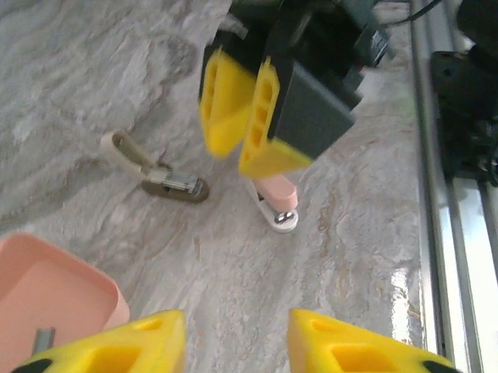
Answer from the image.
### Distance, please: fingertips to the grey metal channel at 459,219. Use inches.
around 11.7 inches

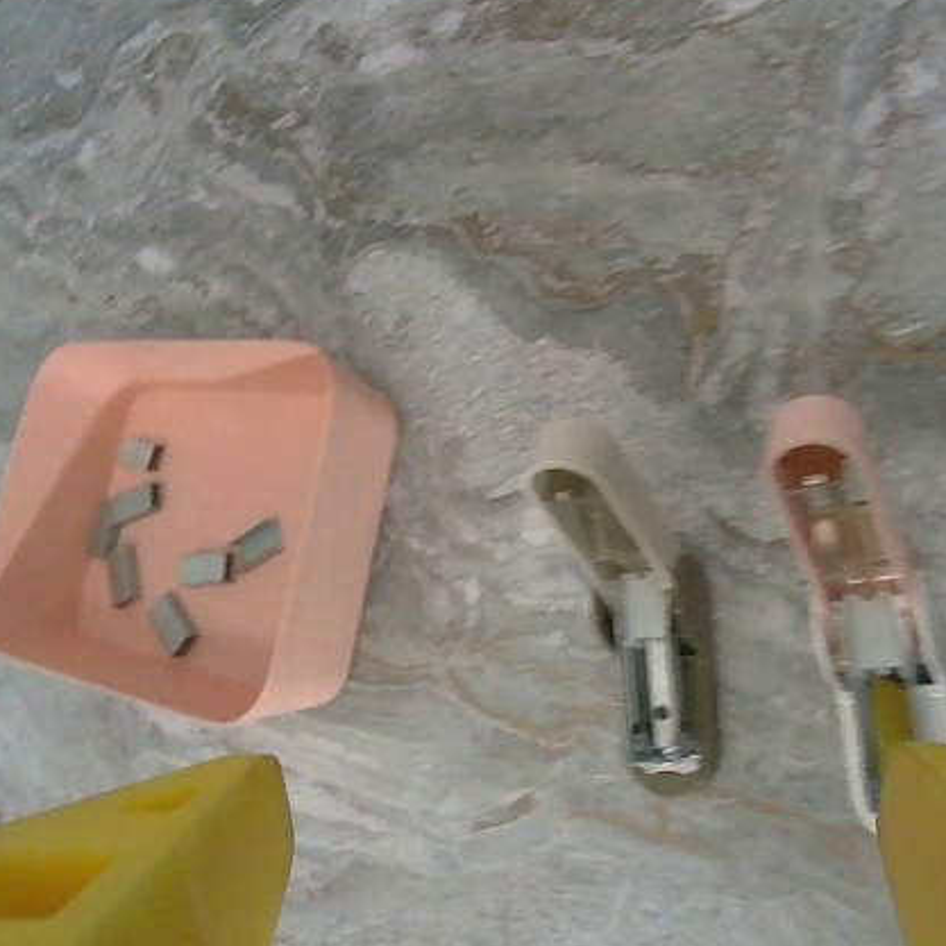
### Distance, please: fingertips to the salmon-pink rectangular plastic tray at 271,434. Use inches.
around 11.9 inches

